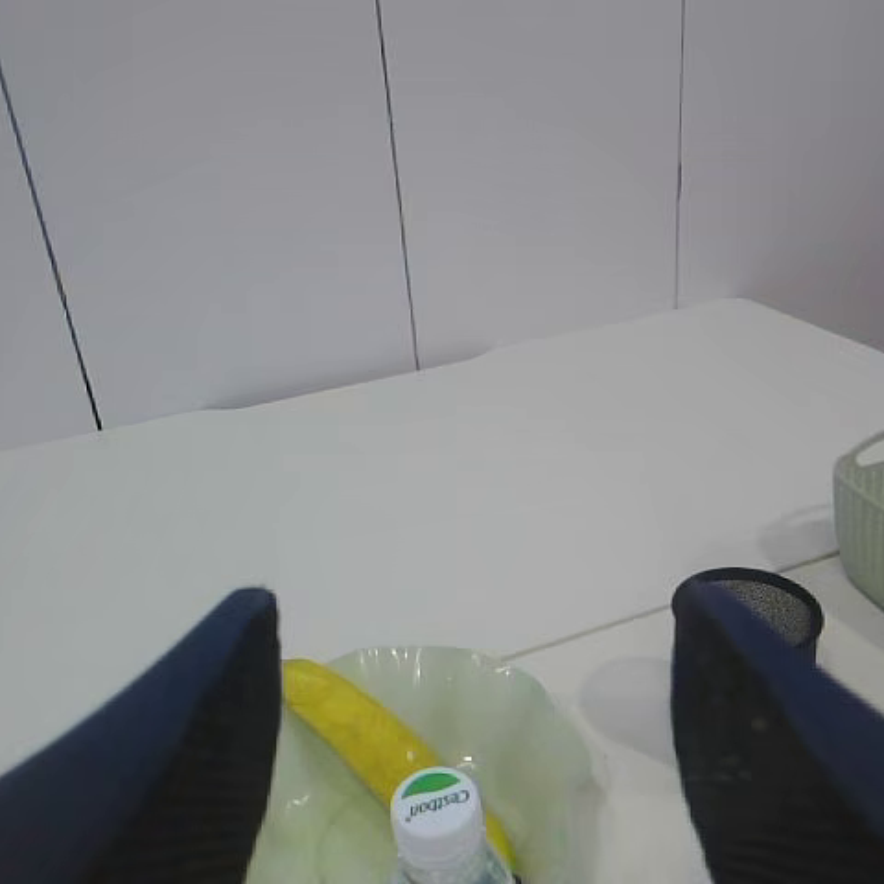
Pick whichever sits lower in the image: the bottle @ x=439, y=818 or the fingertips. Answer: The bottle @ x=439, y=818.
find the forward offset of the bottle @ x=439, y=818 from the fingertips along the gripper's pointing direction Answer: 14.2 cm.
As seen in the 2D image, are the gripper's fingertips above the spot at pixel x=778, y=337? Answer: No.
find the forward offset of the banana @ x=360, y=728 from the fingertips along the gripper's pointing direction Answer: 33.3 cm.
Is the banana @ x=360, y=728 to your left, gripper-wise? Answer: Yes.
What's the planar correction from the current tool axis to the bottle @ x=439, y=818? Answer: Left 1.0 cm, down 17.1 cm.
